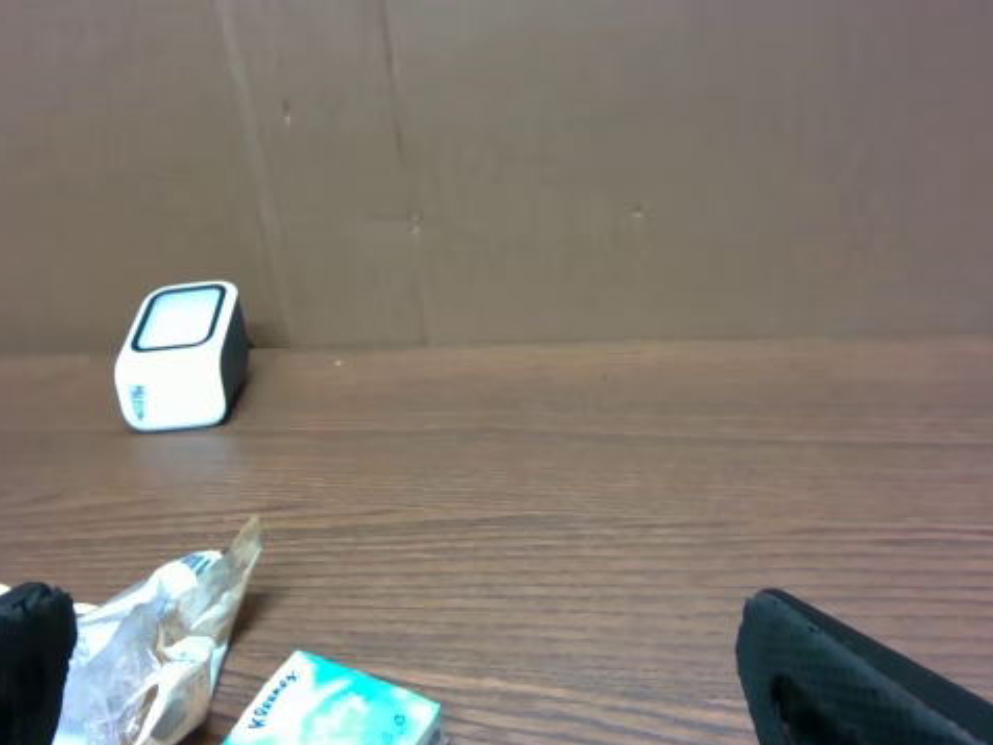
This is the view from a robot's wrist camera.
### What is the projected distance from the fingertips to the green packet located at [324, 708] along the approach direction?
That'd be 11.4 cm.

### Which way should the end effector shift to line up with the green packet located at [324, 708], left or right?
Looks like left.

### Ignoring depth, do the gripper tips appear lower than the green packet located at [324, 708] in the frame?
No.

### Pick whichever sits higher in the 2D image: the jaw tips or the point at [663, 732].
In the 2D image, the jaw tips appear higher than the point at [663, 732].

